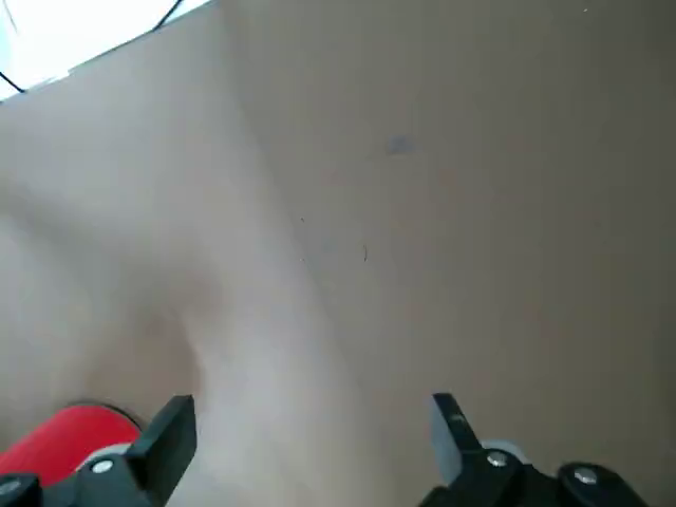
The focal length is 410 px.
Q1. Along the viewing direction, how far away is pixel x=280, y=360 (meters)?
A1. roughly 0.599 metres

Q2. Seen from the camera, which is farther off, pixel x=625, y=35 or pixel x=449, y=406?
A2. pixel x=625, y=35

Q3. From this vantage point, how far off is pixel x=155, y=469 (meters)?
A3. roughly 0.112 metres

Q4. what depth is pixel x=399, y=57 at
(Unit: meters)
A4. roughly 0.526 metres

